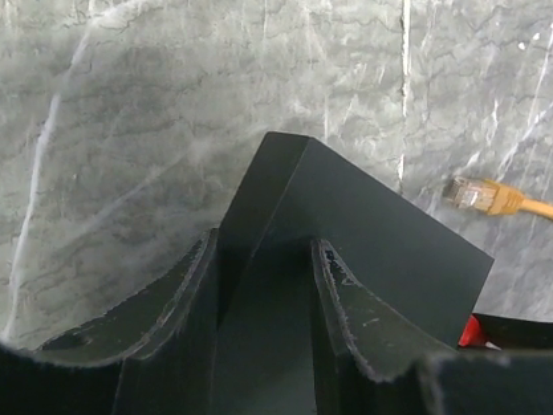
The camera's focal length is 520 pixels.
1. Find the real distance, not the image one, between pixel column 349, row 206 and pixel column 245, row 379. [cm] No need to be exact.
roughly 6 cm
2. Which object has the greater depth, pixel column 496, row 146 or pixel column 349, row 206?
pixel column 496, row 146
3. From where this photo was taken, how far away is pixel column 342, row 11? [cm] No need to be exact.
roughly 17 cm
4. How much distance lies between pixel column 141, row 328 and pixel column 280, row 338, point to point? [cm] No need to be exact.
roughly 7 cm
